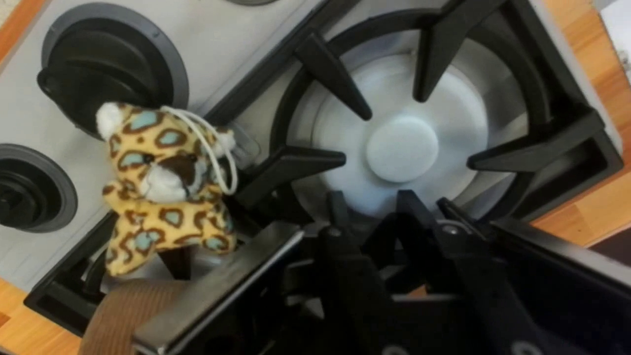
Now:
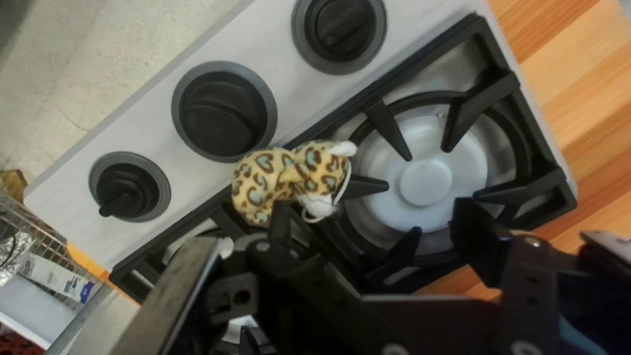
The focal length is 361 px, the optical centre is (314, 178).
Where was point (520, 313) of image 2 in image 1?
on the gripper
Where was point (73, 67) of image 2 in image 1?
out of view
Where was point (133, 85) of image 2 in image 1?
hidden
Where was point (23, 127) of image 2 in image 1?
out of view
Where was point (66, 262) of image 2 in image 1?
out of view
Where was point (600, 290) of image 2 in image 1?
on the gripper
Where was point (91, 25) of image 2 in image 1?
out of view
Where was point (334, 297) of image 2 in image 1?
on the gripper
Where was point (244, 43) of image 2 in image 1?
out of view
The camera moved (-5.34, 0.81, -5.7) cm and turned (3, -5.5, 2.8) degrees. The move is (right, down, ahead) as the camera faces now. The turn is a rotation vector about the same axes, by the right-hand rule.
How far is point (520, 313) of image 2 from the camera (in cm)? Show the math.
Same point in image 1: it moves with the camera, so can't triangulate
Depth ≈ 7.7 cm
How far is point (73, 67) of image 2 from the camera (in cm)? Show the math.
Same point in image 1: out of view, so can't triangulate
Depth ≈ 82.8 cm
